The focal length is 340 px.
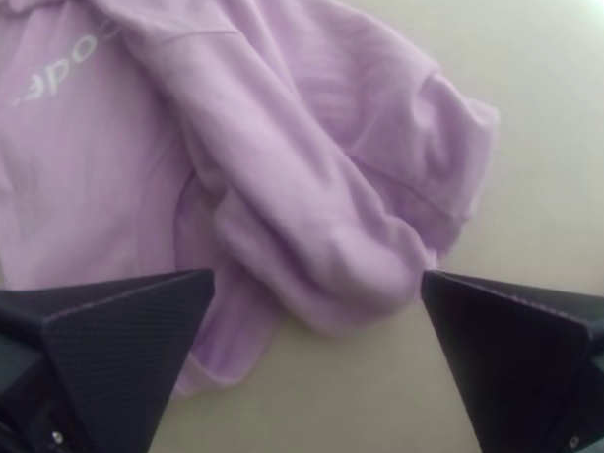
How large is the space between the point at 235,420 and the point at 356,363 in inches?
2.56

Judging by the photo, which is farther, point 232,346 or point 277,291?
point 232,346

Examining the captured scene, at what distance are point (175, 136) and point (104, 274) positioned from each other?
0.077 metres

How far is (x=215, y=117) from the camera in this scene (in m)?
0.109

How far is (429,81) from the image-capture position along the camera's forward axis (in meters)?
0.123

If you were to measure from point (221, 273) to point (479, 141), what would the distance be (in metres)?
0.120

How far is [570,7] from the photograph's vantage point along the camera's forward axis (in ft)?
0.460

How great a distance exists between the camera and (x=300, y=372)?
0.142 meters

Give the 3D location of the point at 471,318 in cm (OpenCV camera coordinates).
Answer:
(4.1, 2.4, 7.5)

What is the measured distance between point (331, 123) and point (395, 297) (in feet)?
0.228

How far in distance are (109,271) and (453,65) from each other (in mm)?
201

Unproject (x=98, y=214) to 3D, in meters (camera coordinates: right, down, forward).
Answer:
(-0.102, -0.004, 0.148)

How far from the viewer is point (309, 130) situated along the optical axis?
0.113m

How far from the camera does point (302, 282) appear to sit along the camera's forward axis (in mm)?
115

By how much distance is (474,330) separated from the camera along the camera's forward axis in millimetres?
73

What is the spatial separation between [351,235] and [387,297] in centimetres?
2.7

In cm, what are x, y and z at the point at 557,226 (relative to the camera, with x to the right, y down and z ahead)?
(12.7, 0.3, 13.5)

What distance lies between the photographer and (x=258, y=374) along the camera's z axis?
143 millimetres

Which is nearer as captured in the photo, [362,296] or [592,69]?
[362,296]

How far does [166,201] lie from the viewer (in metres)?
0.148
